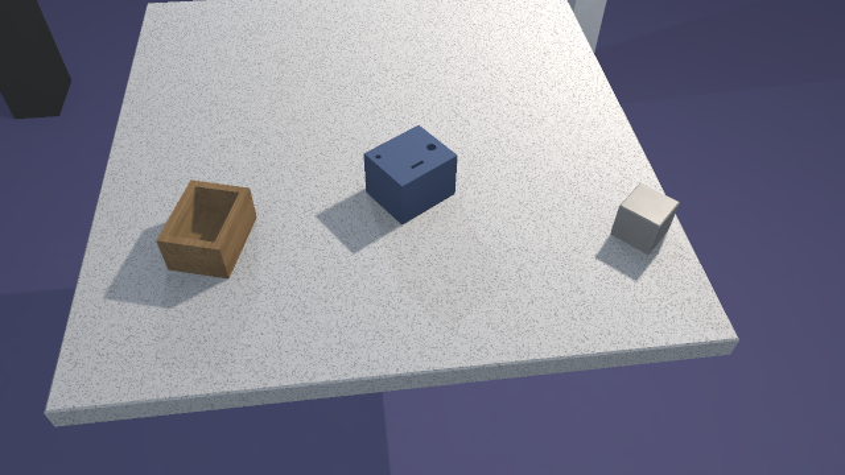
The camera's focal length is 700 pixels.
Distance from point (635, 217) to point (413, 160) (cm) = 24.5
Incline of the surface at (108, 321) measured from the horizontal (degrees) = 0
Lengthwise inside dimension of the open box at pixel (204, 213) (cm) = 7.2
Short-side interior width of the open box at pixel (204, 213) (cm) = 5.0
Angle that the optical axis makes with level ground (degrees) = 49
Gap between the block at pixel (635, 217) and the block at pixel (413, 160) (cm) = 18.2
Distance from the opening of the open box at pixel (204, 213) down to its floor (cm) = 3.8
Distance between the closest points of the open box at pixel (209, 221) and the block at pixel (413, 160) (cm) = 12.8
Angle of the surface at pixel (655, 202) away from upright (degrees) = 90
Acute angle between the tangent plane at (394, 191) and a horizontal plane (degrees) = 90
